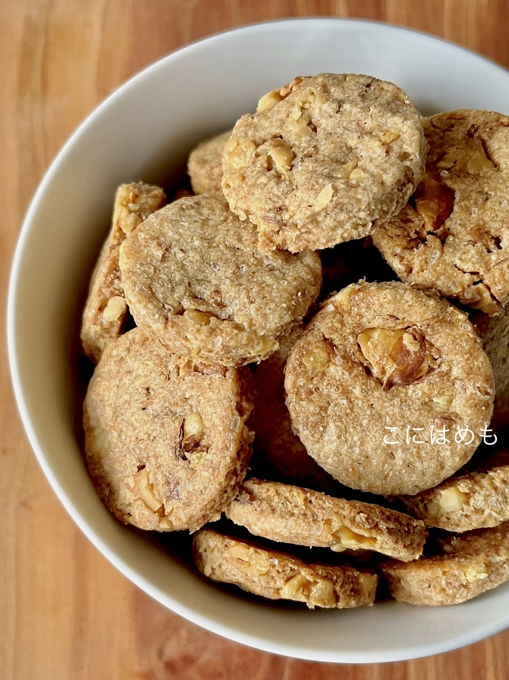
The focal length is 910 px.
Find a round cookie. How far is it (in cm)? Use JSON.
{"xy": [389, 387], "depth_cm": 19.6}
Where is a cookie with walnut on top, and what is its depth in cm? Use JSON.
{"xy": [324, 161], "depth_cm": 18.6}
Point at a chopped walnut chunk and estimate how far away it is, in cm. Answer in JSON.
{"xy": [396, 355], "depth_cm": 19.5}
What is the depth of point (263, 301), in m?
0.191
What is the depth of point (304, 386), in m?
0.196
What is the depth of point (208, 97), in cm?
22.5
